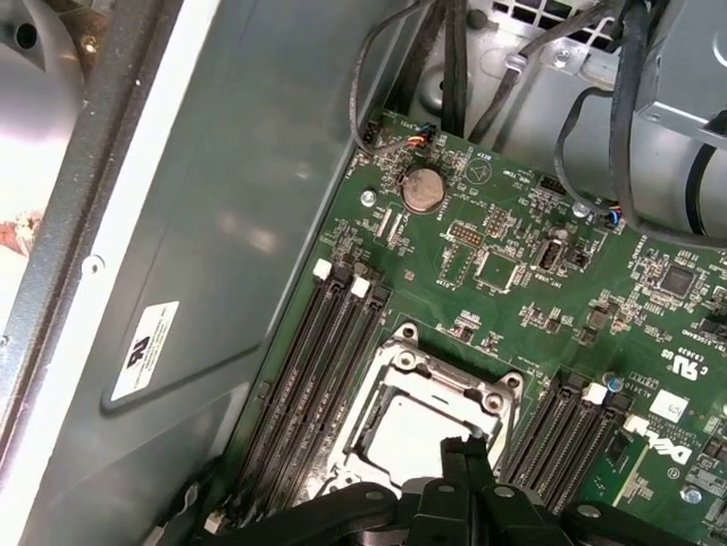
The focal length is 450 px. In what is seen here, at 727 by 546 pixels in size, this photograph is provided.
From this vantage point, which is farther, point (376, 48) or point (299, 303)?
point (299, 303)

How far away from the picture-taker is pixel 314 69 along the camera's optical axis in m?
0.153

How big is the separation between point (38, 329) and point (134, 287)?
26 mm

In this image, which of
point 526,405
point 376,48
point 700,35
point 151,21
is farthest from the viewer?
point 526,405

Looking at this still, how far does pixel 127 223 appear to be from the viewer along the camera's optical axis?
85 millimetres

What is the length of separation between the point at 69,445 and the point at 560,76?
0.244 meters

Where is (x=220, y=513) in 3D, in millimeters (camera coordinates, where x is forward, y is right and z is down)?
(234, -73, 121)

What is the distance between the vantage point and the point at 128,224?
0.279 feet

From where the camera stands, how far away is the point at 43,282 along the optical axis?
87mm

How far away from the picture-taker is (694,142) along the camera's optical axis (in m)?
0.204

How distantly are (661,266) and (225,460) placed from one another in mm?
239

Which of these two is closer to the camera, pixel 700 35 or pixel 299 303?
pixel 700 35

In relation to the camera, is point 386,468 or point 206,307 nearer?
point 206,307

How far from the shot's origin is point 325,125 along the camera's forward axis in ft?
0.599

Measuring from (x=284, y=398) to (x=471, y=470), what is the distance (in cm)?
13.3

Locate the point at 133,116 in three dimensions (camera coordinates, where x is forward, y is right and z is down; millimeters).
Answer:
(83, -42, -31)

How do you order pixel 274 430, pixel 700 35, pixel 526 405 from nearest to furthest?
pixel 700 35 → pixel 526 405 → pixel 274 430

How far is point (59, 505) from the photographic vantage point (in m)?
0.124

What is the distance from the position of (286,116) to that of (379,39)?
74 millimetres

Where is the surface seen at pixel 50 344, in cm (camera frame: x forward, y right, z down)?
(8.9, -6.2, 1.2)

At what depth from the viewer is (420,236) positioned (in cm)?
21.9

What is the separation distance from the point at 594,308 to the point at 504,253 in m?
0.048

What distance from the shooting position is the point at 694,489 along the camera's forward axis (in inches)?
7.98
